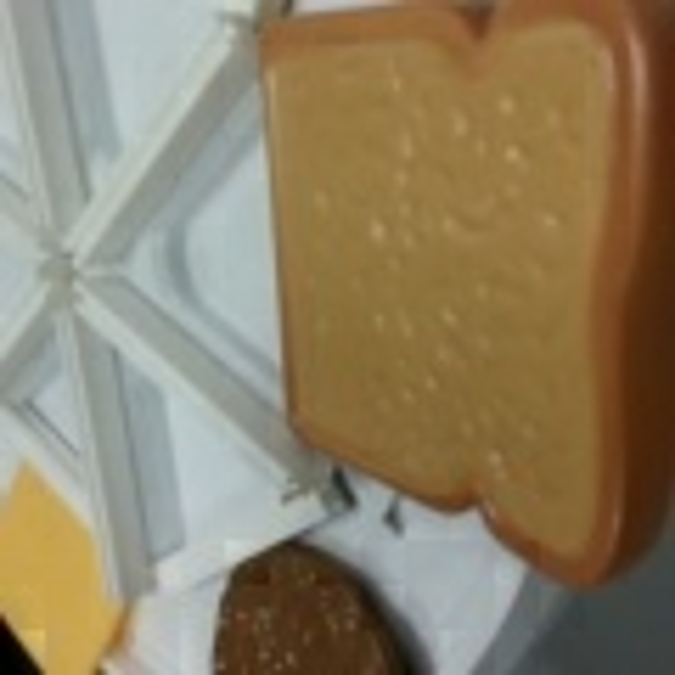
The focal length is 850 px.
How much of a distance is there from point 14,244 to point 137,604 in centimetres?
11.7

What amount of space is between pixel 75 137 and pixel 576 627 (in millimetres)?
161

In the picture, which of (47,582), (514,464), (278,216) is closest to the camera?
(514,464)

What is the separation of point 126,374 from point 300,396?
72 mm

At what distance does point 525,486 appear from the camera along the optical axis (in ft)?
0.418

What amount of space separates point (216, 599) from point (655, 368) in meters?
0.162

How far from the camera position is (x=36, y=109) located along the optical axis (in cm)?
20.5

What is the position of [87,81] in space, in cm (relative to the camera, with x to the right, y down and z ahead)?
(-6.8, -6.9, 21.0)

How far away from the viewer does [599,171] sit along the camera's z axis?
105 mm

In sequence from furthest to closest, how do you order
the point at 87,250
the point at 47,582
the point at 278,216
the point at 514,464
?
the point at 47,582
the point at 87,250
the point at 278,216
the point at 514,464

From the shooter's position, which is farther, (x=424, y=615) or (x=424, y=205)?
(x=424, y=615)

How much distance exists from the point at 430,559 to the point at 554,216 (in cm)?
9.0

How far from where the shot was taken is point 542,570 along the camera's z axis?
12.8 centimetres

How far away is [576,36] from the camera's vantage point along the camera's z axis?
0.339 ft

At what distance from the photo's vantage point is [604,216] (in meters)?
0.106

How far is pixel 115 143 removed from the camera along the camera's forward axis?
0.207 metres

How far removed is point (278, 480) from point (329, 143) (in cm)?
6.9

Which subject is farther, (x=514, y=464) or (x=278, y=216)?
(x=278, y=216)

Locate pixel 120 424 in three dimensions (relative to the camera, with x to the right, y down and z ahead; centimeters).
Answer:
(-6.5, 1.6, 22.6)

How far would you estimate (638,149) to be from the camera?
101 mm

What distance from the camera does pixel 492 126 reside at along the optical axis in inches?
4.61

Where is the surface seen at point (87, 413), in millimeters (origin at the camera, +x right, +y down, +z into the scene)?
(-72, 13, 221)

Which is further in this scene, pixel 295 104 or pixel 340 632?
pixel 340 632
